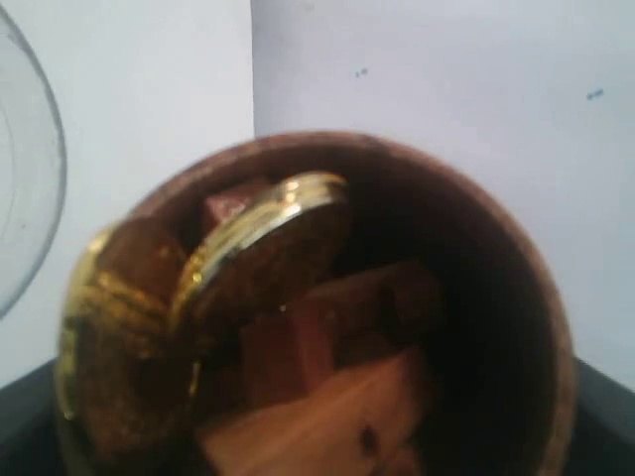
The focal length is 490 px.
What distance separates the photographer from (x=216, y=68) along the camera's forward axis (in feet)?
1.286

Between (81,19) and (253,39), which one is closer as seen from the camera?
(81,19)

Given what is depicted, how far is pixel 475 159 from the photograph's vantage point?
39.8 cm

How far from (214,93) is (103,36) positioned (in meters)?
0.103

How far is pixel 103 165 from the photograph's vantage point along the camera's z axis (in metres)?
0.290

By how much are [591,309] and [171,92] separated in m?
0.336

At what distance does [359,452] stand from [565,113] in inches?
14.83

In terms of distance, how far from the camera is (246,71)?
428mm

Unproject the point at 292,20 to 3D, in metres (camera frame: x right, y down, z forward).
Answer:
(-0.024, -0.192, 0.483)

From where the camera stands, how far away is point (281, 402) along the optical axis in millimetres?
73

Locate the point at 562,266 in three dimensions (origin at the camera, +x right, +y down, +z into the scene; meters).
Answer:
(0.182, 0.038, 0.365)

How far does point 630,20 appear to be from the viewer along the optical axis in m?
0.354

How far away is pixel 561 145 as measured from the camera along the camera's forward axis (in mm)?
372

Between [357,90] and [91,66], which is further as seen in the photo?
[357,90]

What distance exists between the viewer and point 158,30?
337 mm

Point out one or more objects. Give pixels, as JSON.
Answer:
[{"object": "brown wooden cup", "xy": [516, 298]}]

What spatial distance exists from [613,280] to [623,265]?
1.2 centimetres

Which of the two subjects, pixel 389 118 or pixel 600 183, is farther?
pixel 389 118
